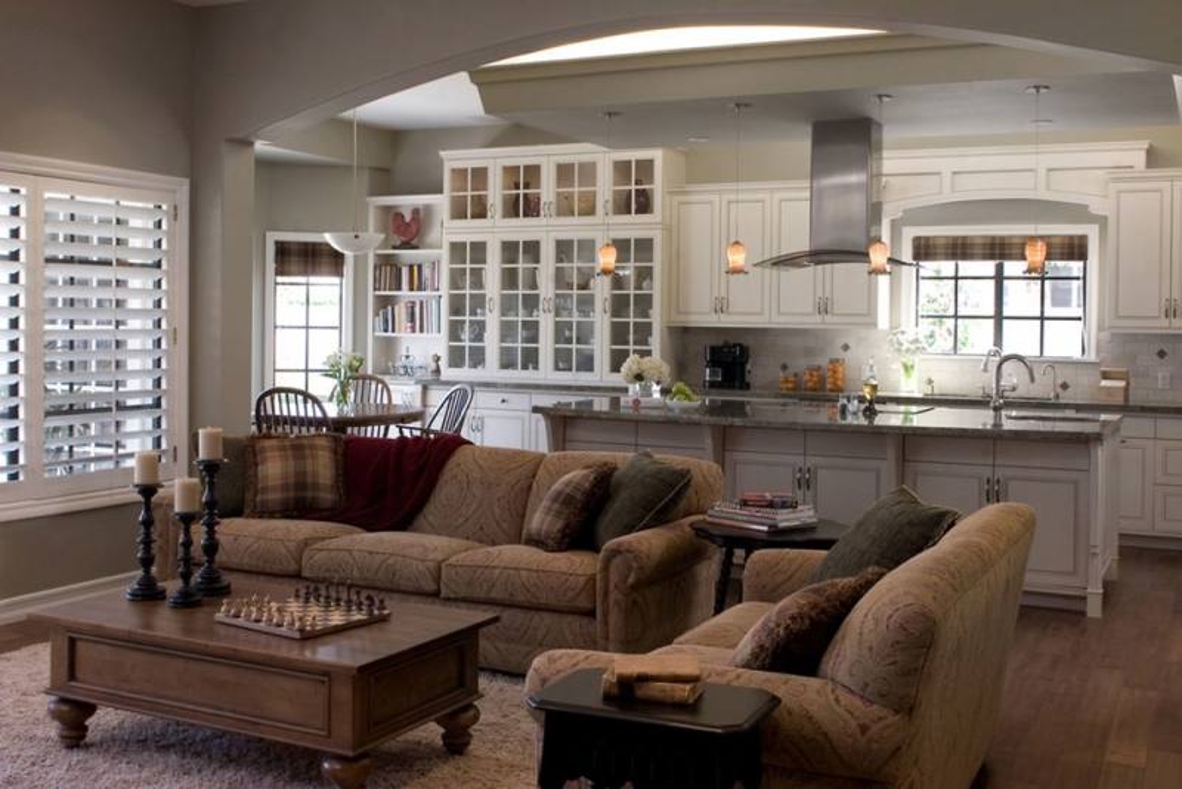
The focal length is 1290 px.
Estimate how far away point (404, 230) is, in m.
10.98
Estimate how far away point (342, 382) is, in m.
9.26
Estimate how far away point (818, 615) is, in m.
2.96
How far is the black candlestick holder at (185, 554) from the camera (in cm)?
428.9
